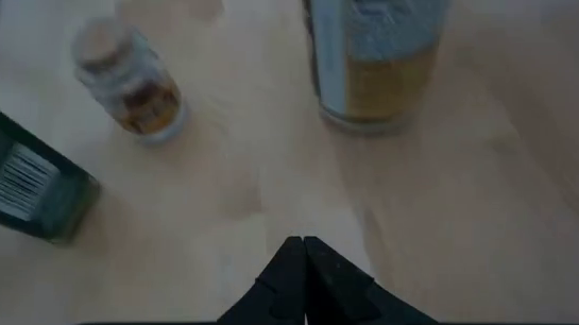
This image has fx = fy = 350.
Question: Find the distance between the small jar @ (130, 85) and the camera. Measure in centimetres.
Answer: Somewhere near 17.2 cm.

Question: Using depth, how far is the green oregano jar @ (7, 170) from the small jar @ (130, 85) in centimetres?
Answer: Around 6.7 cm.

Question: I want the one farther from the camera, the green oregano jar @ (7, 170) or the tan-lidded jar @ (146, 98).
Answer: The tan-lidded jar is the more distant one.

